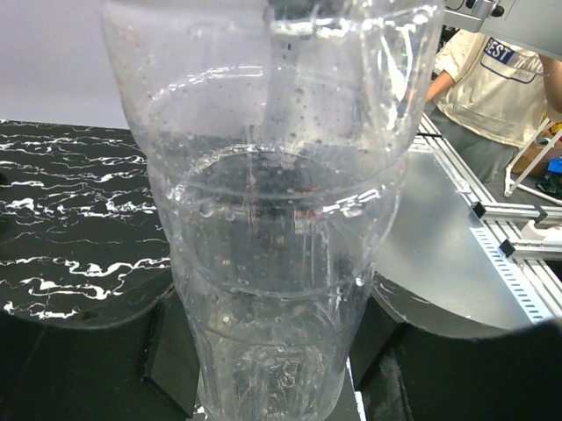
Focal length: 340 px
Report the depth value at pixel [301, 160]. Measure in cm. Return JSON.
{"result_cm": 7}

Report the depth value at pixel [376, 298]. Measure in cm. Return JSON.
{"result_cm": 9}

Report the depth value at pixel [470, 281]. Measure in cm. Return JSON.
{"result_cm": 62}

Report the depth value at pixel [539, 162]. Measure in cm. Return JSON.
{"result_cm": 243}

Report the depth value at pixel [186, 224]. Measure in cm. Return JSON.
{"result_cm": 8}

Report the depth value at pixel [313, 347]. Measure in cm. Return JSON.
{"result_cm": 9}

